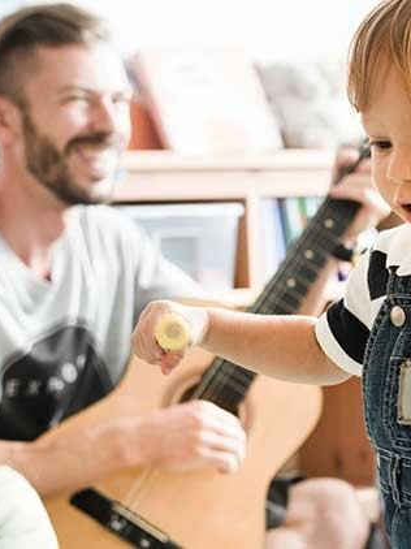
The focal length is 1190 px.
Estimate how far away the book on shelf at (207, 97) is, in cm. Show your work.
Endpoints: (135, 53), (281, 148)
True size ≈ 33.9 cm
Size in the image = √((281 − 135)² + (148 − 53)²) = 174 px
Depth = focal length × true size ÷ size in the image = 1190 × 33.9 ÷ 174 = 231.8 cm
